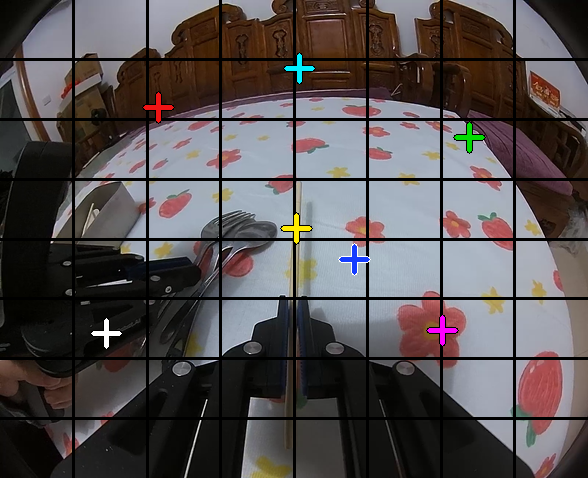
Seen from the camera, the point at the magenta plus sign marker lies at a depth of 12.4 cm.
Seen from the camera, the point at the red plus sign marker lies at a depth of 117.2 cm.
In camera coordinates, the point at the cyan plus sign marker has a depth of 87.7 cm.
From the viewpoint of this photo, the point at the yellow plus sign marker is 17.7 cm away.
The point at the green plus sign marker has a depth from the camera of 29.0 cm.
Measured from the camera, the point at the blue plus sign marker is 17.2 cm away.
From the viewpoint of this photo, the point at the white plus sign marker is 7.3 cm away.
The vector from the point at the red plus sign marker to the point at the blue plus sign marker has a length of 174.1 cm.
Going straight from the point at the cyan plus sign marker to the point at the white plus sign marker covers 124.3 cm.
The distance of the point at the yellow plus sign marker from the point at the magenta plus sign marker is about 13.4 cm.
